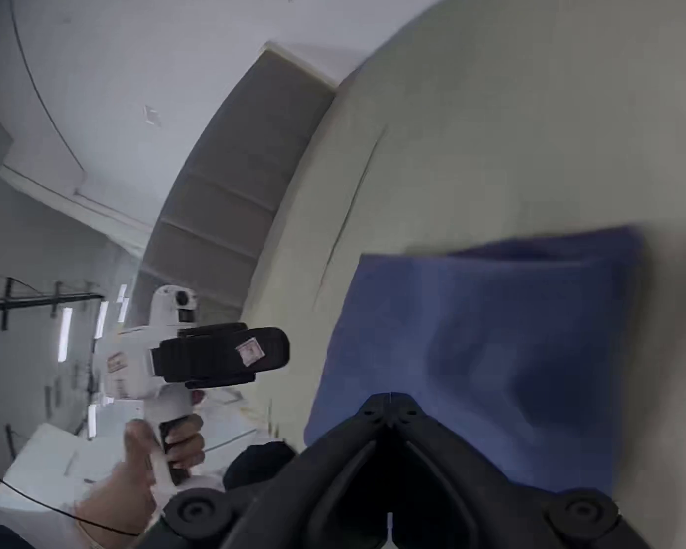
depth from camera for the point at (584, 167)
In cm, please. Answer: Roughly 13 centimetres
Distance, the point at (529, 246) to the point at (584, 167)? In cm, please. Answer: Roughly 7 centimetres
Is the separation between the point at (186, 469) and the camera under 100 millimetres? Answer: No
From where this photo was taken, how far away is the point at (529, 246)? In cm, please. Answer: Roughly 15 centimetres
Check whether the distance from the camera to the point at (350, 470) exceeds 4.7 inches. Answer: No
